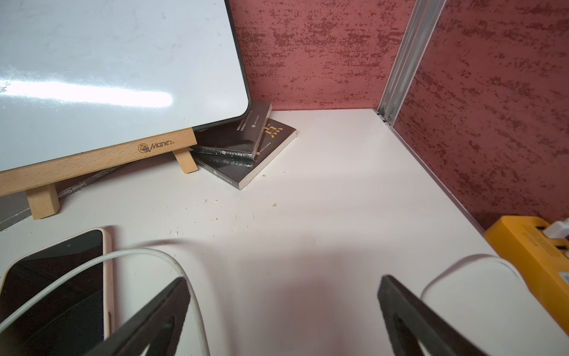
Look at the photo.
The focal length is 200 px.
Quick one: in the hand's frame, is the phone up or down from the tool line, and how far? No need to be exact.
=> Down by 3 inches
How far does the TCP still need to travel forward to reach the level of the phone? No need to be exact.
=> 1 inch
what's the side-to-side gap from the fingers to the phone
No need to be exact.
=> Left by 7 inches
